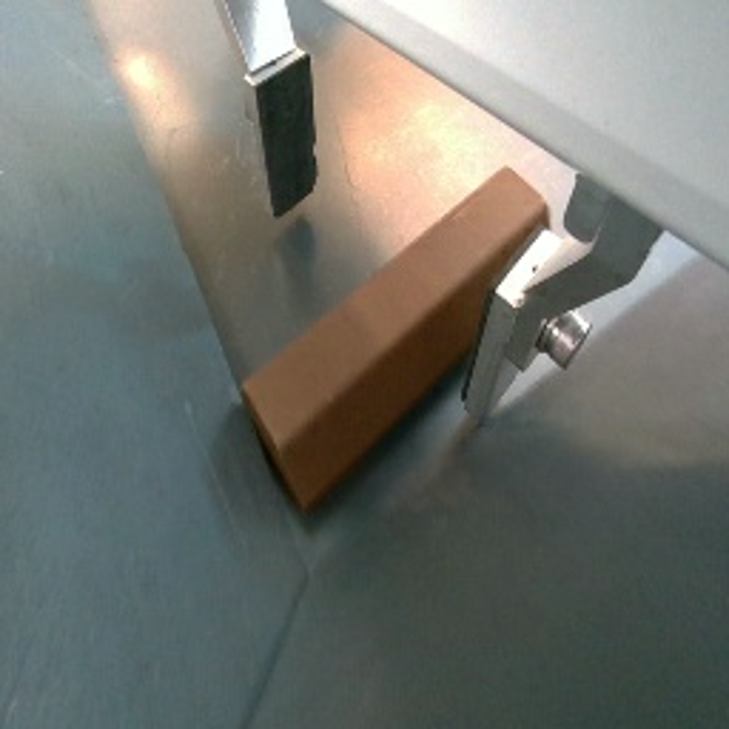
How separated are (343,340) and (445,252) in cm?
4.0

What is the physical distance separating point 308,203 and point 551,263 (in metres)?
0.11

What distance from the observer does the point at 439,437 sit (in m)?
0.14

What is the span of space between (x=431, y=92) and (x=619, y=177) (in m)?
0.17

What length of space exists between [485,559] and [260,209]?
136 mm

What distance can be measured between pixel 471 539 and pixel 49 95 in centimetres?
17.7

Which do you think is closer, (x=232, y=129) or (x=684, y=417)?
(x=684, y=417)

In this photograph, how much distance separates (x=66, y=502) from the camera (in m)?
0.08

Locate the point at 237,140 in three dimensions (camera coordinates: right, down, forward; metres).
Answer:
(-0.053, -0.075, 0.197)

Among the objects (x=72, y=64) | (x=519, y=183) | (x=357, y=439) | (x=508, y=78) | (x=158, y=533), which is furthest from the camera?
(x=72, y=64)

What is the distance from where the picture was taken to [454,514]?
10.2 centimetres

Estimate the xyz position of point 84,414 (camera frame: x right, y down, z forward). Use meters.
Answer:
(-0.059, 0.008, 0.095)

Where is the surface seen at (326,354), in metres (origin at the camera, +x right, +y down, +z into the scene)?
(-0.008, -0.002, 0.125)

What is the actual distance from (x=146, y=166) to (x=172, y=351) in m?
0.08

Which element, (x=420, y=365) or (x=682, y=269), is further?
(x=682, y=269)

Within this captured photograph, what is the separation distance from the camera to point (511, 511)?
0.09 m

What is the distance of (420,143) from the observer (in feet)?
0.64

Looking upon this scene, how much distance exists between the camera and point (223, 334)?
15.5 centimetres

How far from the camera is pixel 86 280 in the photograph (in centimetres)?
11.8

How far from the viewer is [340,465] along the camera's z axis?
0.13m

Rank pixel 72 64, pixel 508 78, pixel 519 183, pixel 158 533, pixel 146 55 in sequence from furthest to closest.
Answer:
pixel 146 55, pixel 72 64, pixel 519 183, pixel 158 533, pixel 508 78

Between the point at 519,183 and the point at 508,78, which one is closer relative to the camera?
the point at 508,78

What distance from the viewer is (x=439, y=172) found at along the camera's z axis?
0.19m
